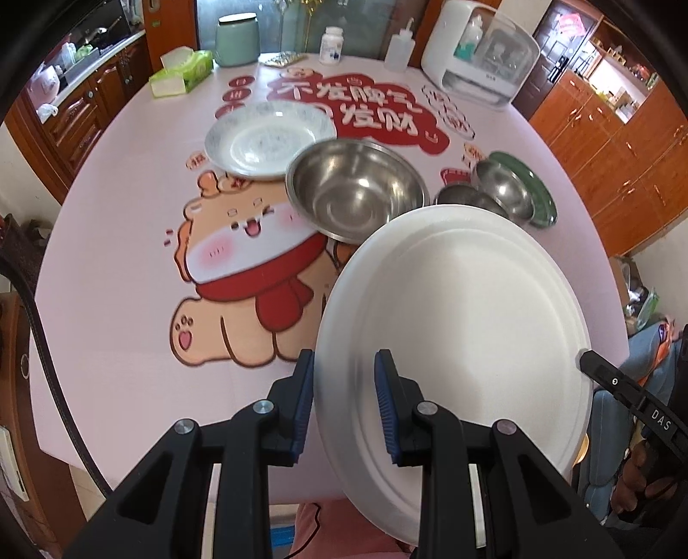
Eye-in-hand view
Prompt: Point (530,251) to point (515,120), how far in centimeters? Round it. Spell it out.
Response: seventy-three centimetres

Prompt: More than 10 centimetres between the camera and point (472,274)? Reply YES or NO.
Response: YES

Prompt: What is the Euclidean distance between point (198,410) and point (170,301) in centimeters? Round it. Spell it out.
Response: eleven centimetres

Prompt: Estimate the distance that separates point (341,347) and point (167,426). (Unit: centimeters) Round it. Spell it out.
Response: twenty-one centimetres

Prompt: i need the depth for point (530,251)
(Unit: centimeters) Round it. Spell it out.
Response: seventeen centimetres

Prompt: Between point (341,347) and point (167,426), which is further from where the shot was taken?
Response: point (167,426)

